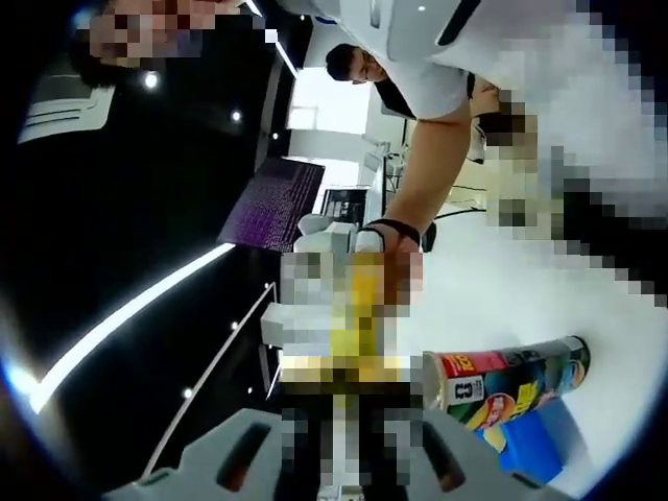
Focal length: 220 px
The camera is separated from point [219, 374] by 118.4 inches.
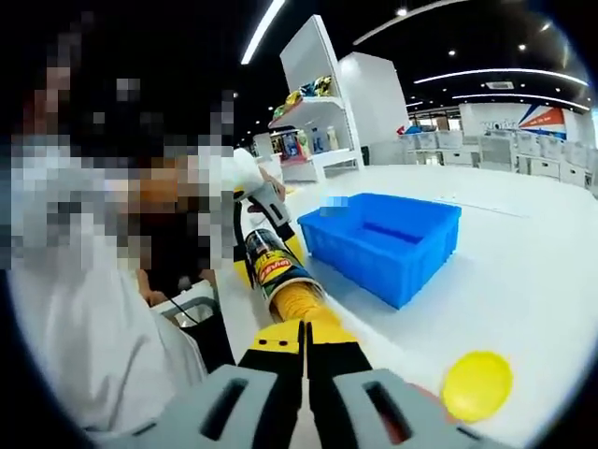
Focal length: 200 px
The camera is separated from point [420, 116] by 199.3 inches.
